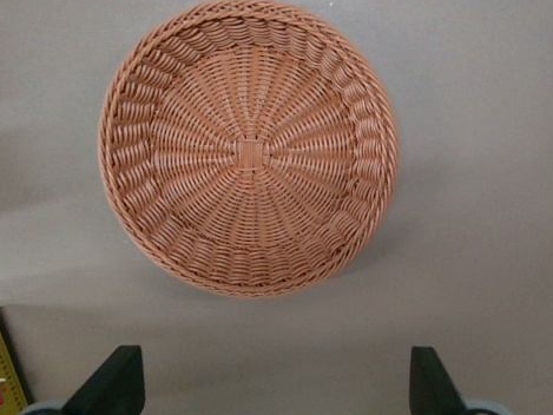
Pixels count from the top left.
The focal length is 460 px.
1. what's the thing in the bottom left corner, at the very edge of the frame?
It's a partly visible yellow item with a black edge, but I can't tell exactly what it is.
2. Tell me the distance between the camera and the round reddish-brown wicker basket at (250,147).
Somewhere near 19.4 inches.
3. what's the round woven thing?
It's a wicker basket.
4. Tell me the distance from the viewpoint to point (531,50).
Roughly 18.1 inches.
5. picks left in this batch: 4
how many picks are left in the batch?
There are 4 picks left in the batch.
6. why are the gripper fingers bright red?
They aren't, they're black.
